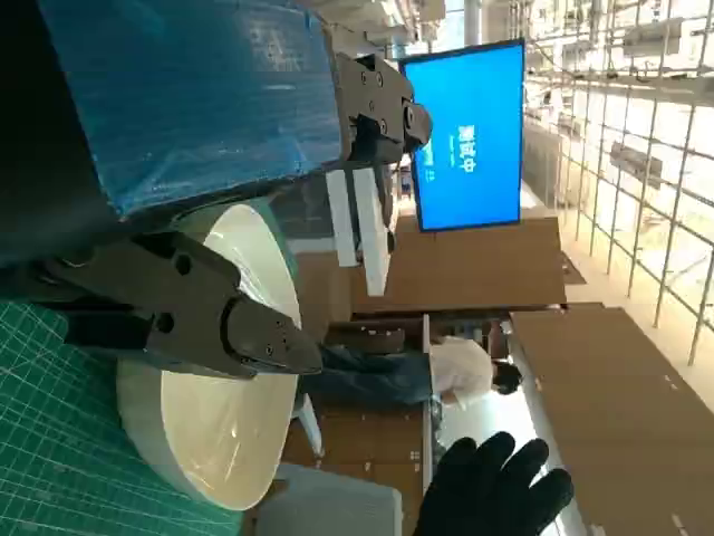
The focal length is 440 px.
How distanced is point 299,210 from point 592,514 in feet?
6.412

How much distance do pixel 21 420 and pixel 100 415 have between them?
0.180 ft

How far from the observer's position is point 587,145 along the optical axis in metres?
4.473

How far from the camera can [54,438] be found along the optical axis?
0.232m

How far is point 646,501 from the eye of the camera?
2075mm

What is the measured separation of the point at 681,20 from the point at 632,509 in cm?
358.6

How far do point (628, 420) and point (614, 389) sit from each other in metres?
0.232

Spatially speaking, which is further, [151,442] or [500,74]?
[500,74]

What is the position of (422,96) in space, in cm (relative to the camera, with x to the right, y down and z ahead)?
(19.8, -51.7, 129.5)

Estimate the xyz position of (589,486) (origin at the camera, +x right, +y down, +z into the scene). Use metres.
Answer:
(1.166, 1.073, 2.158)

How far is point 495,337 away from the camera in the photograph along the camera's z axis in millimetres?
3423

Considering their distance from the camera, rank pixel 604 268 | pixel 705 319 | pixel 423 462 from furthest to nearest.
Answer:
pixel 604 268 → pixel 705 319 → pixel 423 462

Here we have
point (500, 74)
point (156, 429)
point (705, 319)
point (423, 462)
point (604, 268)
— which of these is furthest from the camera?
point (604, 268)

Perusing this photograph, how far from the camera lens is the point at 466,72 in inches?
48.70

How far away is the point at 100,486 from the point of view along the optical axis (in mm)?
260

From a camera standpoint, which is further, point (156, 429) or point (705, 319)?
point (705, 319)

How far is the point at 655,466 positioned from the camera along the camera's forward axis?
222.4 cm

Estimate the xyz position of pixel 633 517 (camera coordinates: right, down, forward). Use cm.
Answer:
(129.4, 115.0, 202.0)

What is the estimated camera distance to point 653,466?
7.301 feet

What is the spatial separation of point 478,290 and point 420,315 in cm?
52.2

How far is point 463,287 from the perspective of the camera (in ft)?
11.969

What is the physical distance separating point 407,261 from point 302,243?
2.230 m
